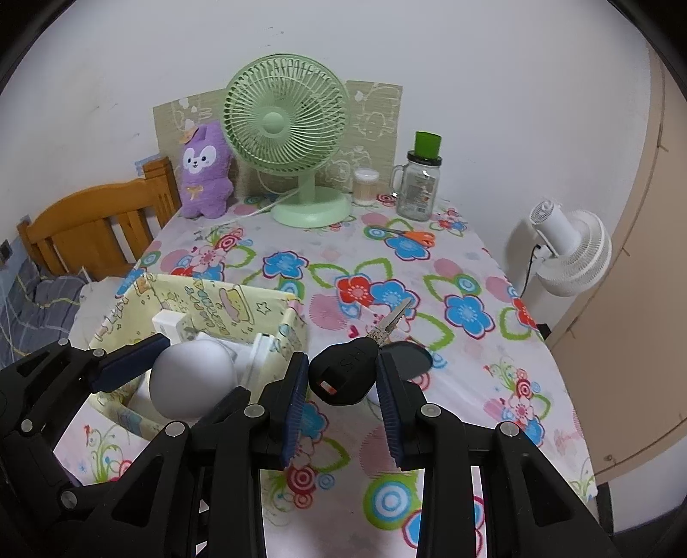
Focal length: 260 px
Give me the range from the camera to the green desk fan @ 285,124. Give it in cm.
31.8
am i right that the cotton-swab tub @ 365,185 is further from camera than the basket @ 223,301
yes
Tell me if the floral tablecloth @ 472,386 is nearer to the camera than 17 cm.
no
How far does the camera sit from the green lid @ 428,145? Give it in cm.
42.4
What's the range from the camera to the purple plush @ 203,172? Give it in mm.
459
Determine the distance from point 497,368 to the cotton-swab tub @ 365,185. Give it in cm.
44.1
